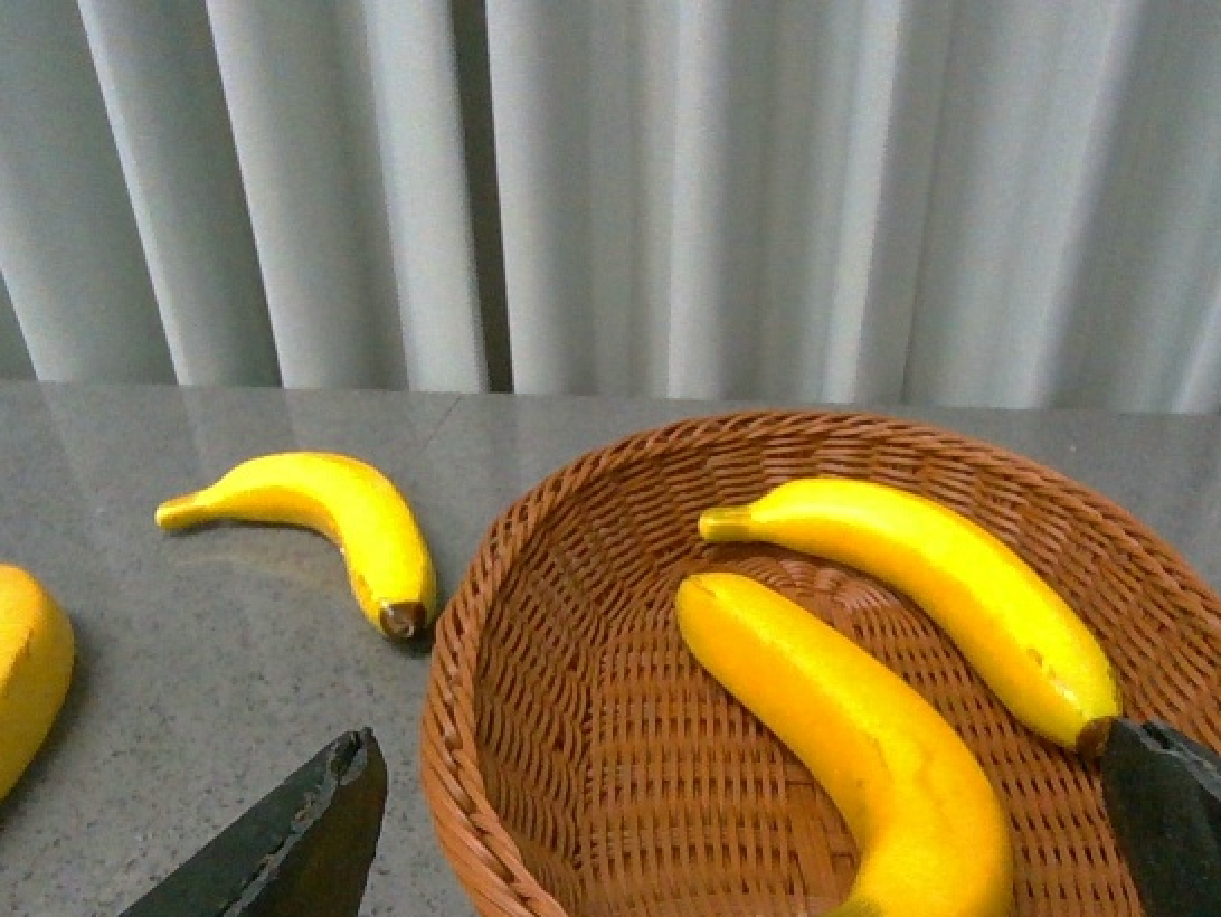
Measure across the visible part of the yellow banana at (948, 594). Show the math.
Physical size ≈ 16.3 cm
Opposite edges: (770, 491), (1118, 692)
Size in the image = √((1118 - 770)² + (692 - 491)²) = 402 px
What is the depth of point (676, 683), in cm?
33.1
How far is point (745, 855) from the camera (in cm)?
26.5
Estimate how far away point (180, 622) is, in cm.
39.4
